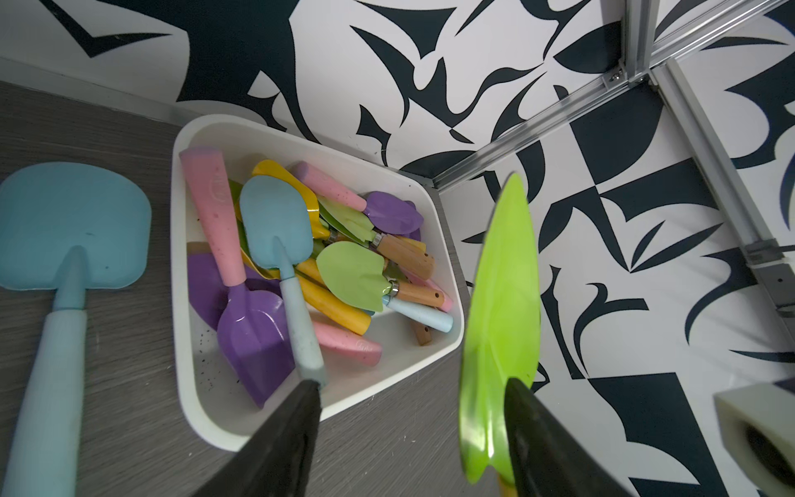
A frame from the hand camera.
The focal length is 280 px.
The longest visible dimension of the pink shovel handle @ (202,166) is 10.3 cm.
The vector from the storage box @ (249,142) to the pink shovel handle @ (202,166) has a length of 7.9 cm.
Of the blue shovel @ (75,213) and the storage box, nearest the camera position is the blue shovel.
